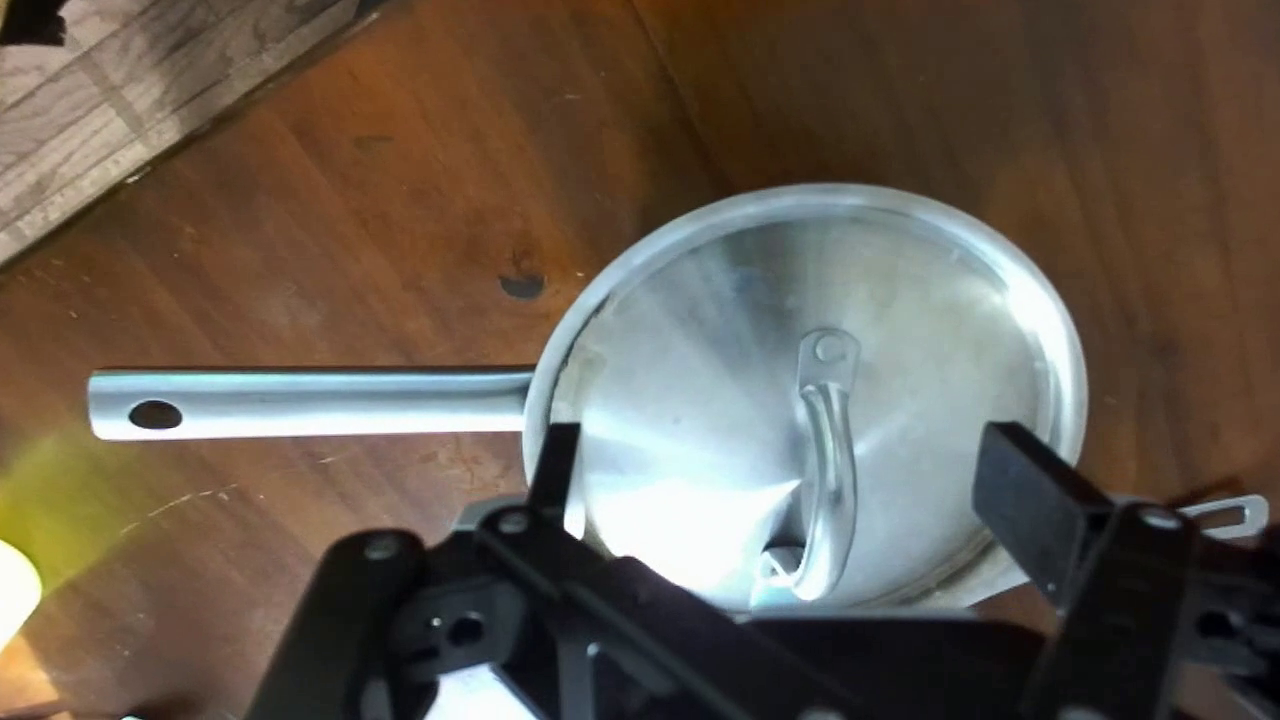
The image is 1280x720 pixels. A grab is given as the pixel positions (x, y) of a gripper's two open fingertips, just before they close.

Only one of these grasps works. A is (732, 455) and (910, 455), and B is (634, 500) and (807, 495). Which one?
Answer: A

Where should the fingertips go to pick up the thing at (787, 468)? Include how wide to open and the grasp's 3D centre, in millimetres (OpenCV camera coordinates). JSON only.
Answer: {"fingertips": [[732, 483], [910, 432]], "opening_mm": 59, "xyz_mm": [56, 31, 236]}

